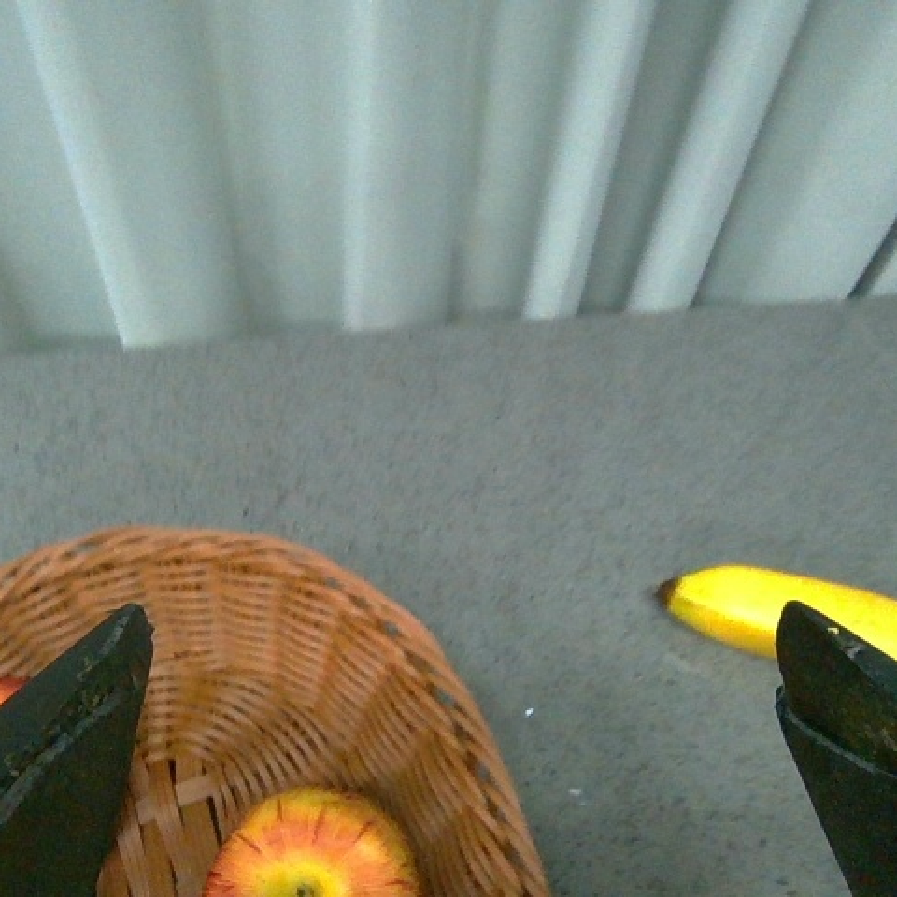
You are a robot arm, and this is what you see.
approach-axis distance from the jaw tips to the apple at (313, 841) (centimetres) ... 5.3
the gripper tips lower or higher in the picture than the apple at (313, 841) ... higher
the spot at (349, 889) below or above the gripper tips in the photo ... below
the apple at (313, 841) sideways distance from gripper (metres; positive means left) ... +0.029
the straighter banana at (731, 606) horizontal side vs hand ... right
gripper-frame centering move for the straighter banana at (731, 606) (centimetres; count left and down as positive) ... -14.3, +14.8
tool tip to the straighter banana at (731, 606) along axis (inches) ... 6.7
